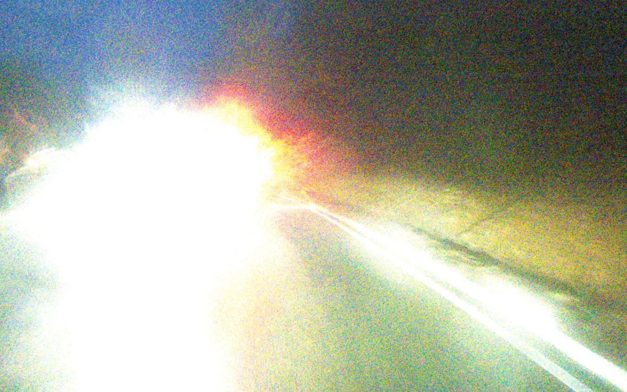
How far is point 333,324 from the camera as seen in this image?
7.58 metres

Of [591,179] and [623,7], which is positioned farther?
[623,7]

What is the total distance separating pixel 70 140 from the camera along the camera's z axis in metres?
75.7

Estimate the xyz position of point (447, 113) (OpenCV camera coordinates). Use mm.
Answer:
(4625, -2712, 26343)

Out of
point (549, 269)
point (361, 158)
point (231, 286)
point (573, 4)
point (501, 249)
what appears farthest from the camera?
point (361, 158)

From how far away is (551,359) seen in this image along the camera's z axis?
6469mm

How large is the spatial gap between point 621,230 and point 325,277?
3953 mm

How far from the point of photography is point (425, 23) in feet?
86.2

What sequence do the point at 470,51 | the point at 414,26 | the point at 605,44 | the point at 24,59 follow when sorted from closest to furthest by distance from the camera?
the point at 605,44
the point at 470,51
the point at 414,26
the point at 24,59

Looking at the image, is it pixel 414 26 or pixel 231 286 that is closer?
pixel 231 286

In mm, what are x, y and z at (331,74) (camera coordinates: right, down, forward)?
(1067, -6785, 44811)

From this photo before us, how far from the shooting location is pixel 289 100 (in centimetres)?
6039

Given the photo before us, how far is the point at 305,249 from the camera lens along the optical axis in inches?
526

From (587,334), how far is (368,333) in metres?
1.94

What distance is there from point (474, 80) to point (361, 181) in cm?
709

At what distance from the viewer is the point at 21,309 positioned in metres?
8.06

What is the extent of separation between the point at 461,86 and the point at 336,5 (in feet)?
28.8

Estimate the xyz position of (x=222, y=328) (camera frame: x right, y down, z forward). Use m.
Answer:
(-0.88, 1.22, 7.48)

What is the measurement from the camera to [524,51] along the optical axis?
69.5 ft

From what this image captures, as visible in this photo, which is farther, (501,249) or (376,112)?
(376,112)

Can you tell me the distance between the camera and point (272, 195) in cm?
3912

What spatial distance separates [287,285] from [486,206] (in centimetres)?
757

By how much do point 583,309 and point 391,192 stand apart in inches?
636
